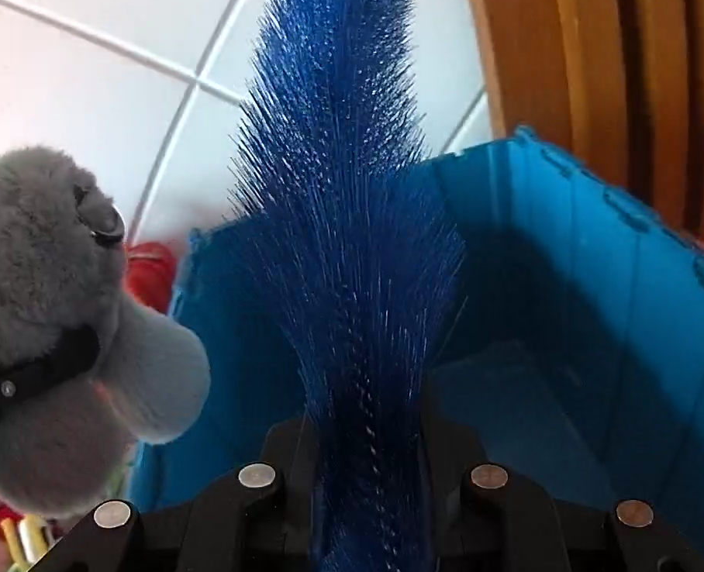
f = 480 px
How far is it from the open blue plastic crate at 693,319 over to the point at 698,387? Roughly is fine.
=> 52mm
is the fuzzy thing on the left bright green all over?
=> no, the fuzzy thing on the left is grey.
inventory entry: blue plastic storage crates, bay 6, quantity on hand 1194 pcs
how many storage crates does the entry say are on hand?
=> 1194 pcs
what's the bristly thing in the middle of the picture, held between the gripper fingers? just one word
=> brush
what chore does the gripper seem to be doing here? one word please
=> tidying
